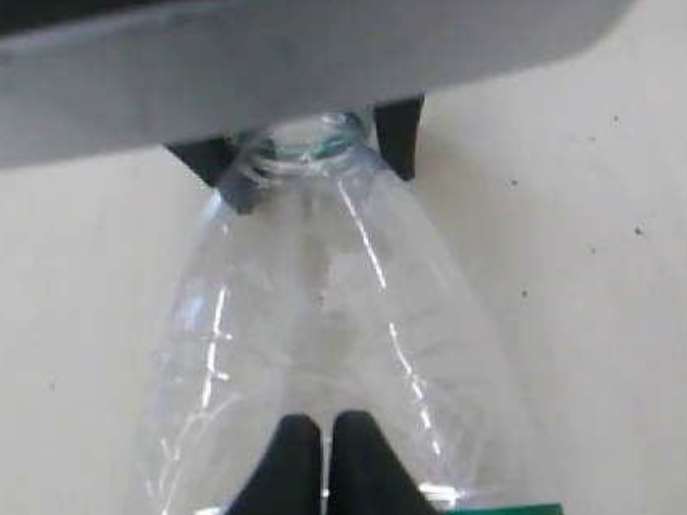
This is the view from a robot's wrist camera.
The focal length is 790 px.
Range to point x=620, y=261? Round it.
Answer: Close to 17 centimeters.
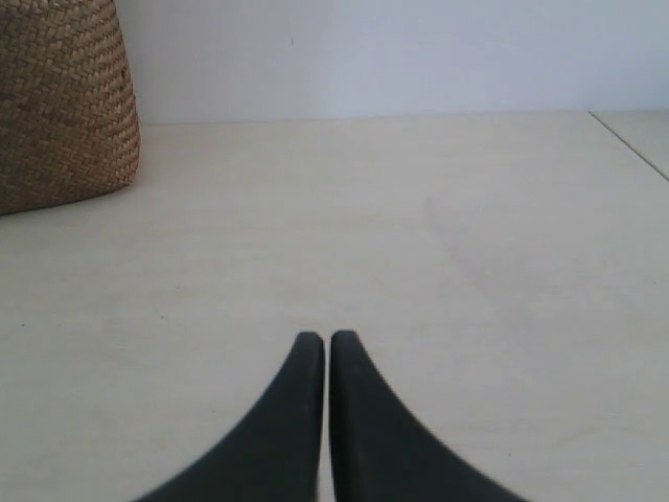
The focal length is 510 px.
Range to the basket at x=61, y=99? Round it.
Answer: Close to 44 centimeters.
